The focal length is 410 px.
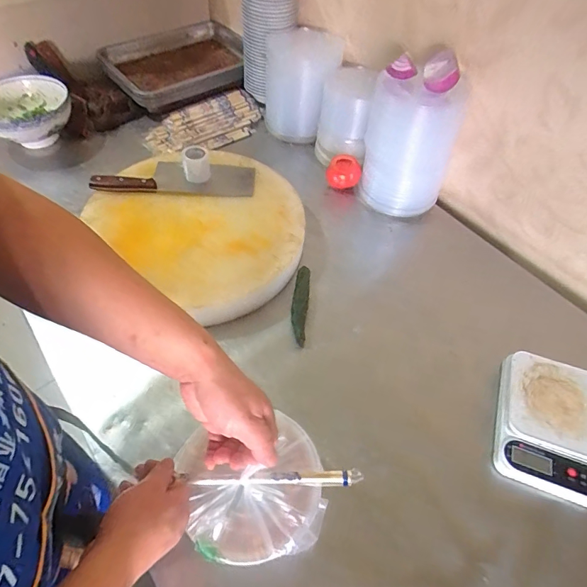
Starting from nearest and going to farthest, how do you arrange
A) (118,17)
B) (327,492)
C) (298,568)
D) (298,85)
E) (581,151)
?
(298,568)
(327,492)
(581,151)
(298,85)
(118,17)

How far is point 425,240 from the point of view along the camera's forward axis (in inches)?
32.76

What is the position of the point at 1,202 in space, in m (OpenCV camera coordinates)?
(-0.235, -0.073, 0.329)

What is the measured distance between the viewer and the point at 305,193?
2.920 feet

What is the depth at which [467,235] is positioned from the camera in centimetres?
85.1

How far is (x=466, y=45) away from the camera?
0.793m

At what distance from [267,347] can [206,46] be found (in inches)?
38.91

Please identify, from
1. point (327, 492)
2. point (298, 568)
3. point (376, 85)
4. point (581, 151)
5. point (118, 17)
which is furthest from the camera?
point (118, 17)

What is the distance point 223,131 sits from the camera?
3.234 feet

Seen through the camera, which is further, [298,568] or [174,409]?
[174,409]

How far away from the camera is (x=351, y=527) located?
0.546m

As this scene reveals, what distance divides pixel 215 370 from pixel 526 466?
46.1 centimetres

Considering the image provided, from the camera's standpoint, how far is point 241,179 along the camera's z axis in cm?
82.8

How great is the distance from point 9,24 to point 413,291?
1097 mm

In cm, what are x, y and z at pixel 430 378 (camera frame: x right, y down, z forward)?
(22.2, 13.7, 66.3)

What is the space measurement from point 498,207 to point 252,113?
61.9 cm

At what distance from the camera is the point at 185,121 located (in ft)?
3.162

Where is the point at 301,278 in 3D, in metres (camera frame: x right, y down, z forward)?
(0.015, -0.026, 0.730)

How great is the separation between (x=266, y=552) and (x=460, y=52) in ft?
3.023

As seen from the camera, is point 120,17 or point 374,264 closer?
point 374,264

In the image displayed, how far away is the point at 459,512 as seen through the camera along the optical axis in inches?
21.81

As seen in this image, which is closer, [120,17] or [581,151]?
[581,151]

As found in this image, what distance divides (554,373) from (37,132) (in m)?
1.070
